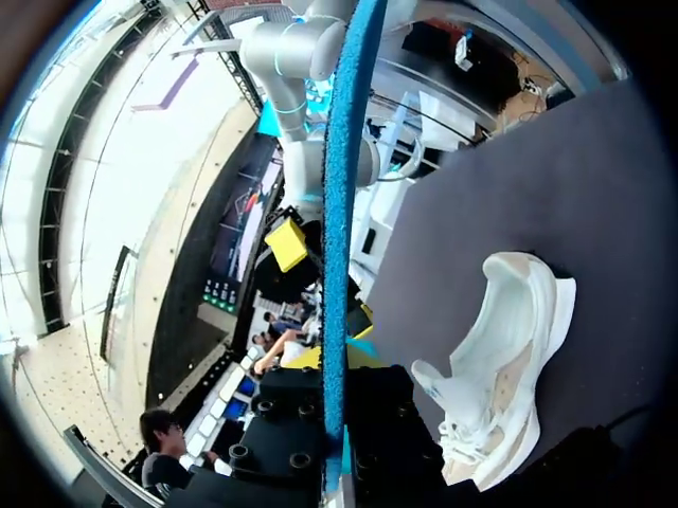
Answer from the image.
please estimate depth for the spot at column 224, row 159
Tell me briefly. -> Somewhere near 5.44 metres.
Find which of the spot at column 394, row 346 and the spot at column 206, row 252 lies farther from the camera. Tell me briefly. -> The spot at column 206, row 252 is further.
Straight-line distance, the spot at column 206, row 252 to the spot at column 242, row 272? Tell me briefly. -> My estimate is 1.39 metres.
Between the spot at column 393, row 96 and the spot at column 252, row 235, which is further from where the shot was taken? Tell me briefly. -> I think the spot at column 252, row 235.
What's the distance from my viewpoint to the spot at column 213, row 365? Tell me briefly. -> It's roughly 6.30 metres from the lens.
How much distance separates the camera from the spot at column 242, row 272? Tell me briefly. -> Depth: 6.85 metres.
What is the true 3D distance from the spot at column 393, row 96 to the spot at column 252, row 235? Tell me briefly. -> It's about 5.75 metres.
